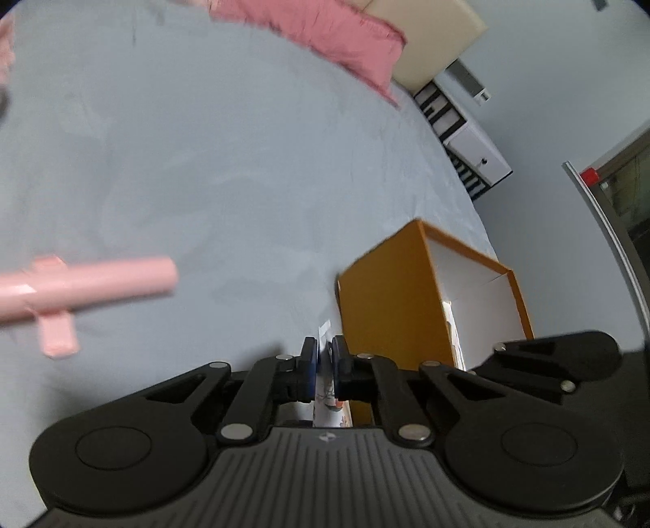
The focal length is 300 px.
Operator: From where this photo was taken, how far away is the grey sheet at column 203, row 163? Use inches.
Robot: The camera is separated from the grey sheet at column 203, row 163 by 11.8 inches.
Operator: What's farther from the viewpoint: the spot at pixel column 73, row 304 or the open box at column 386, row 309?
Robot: Of the spot at pixel column 73, row 304 and the open box at column 386, row 309, the one farther from the camera is the open box at column 386, row 309.
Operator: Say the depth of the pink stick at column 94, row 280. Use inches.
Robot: Measured from the camera, the pink stick at column 94, row 280 is 6.4 inches away.
